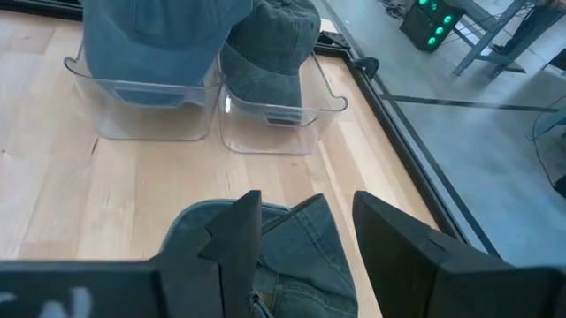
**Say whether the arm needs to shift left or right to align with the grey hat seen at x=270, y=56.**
left

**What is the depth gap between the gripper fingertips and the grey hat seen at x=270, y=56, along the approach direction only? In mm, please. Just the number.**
364

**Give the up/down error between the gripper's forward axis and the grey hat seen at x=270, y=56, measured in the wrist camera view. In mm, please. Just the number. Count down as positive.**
-49

